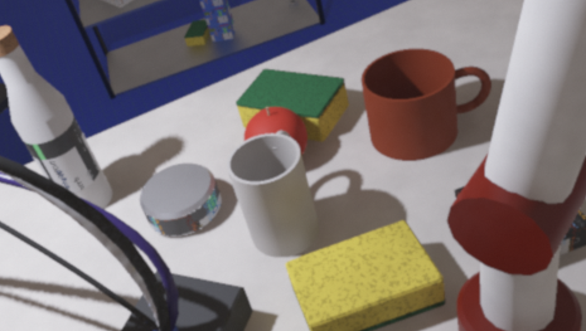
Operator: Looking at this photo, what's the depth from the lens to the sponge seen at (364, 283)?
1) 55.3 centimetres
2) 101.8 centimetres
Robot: 1
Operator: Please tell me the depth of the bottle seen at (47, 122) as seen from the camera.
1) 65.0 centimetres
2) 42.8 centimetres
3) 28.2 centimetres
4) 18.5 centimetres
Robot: 1
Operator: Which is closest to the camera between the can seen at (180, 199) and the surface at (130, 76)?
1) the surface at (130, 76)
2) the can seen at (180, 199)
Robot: 2
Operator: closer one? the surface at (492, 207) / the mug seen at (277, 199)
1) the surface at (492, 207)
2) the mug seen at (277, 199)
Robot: 1
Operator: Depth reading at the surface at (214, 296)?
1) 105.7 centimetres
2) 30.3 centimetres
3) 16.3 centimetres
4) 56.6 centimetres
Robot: 4
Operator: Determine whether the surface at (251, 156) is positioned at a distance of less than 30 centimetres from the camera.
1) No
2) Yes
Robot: 1
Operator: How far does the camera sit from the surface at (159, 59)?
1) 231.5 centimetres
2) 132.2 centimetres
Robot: 1
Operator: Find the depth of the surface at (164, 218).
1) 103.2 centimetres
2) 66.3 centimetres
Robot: 2
